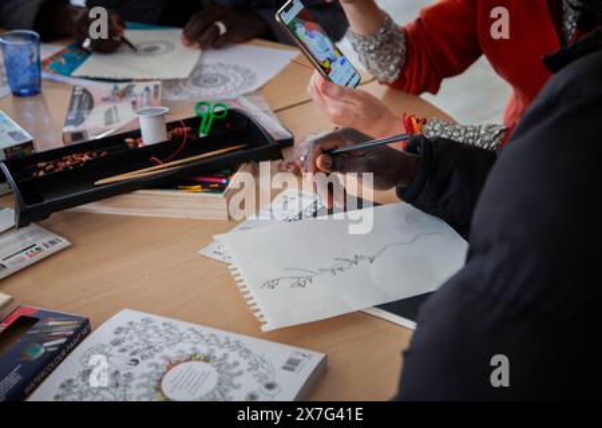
**For the log: distance between the coloring book cover at (x=177, y=365) and the spool of thread at (x=153, y=125)?**
1.4 ft.

**Depth reading at the spool of thread at (x=153, y=125)?**
4.5 ft.

**Could you tell me how far apart the spot at (x=0, y=207) and the wooden stick at (x=162, y=167) really are?**
0.7 ft.

**What is the depth value of the wooden stick at (x=162, y=167)?**
4.3 ft.

**how much deeper in the frame is the spot at (x=403, y=47) than the coloring book cover at (x=177, y=365)**
1.8 ft.

**Estimate depth: the spot at (x=0, y=207).**
4.2 ft.

**depth from camera for the spot at (x=427, y=355)**
2.9 ft.

